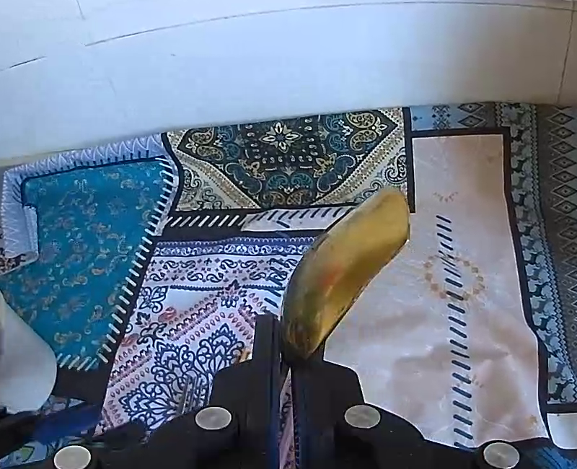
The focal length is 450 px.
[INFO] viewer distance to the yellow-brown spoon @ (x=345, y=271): 10.6 cm
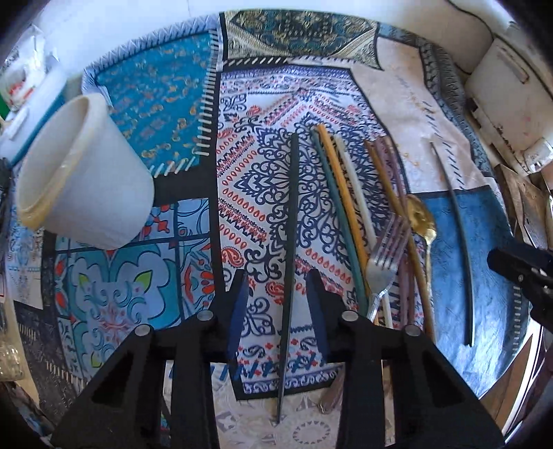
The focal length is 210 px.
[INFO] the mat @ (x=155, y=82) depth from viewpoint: 20.3 cm
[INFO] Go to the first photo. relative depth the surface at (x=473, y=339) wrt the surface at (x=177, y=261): -10.1 cm
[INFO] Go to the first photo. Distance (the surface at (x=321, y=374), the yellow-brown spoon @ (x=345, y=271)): 2.5 cm
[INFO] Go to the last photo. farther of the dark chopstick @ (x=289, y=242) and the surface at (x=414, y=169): the surface at (x=414, y=169)
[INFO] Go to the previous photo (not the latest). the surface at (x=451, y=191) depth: 40.4 cm
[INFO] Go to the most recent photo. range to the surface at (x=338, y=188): 16.6 cm
